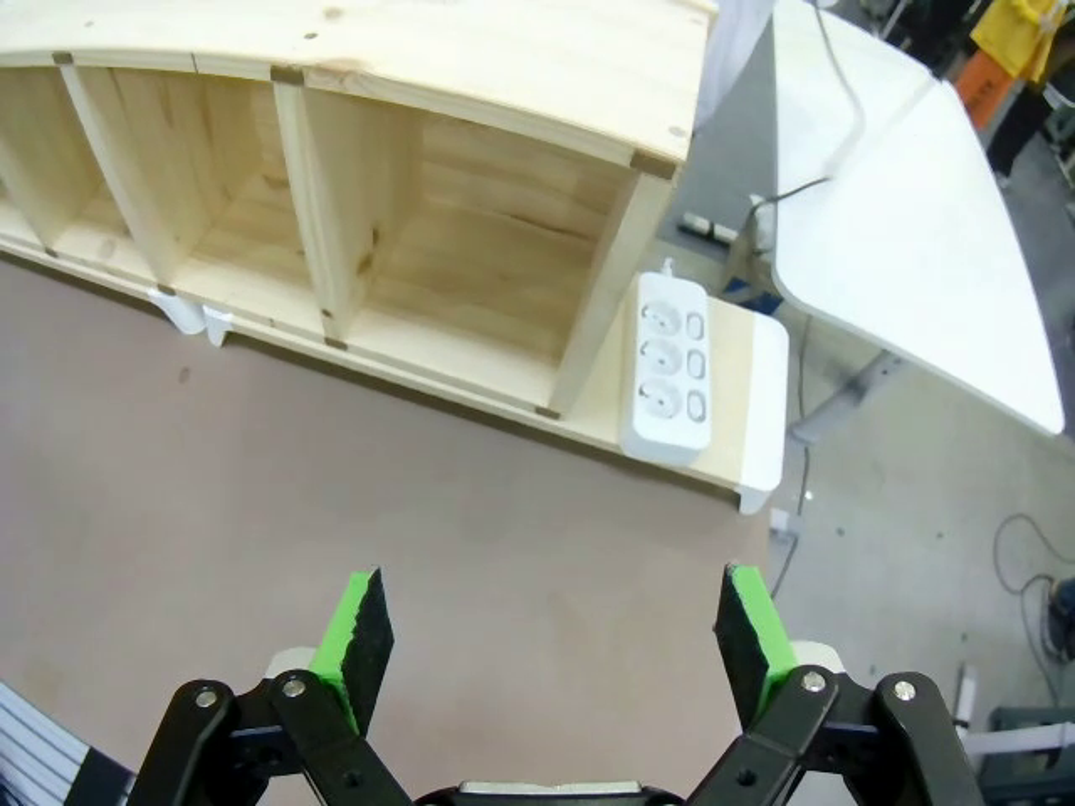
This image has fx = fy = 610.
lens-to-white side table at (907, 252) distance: 83.0 cm
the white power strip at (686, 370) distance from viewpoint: 51.5 cm
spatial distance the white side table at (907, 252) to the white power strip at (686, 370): 60.3 cm
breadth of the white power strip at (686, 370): 7.1 cm
